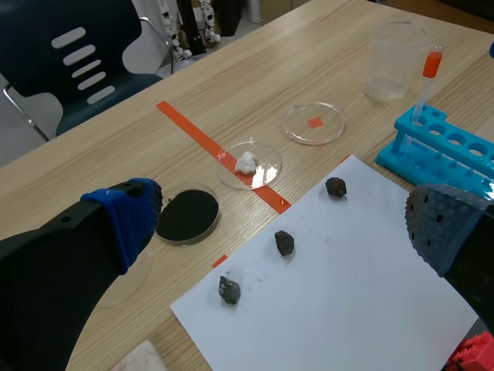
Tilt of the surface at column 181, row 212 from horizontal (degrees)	3
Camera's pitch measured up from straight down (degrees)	39
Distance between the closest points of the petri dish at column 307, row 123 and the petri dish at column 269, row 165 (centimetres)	3
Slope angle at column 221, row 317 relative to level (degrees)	1
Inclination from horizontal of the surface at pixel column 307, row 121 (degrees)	1
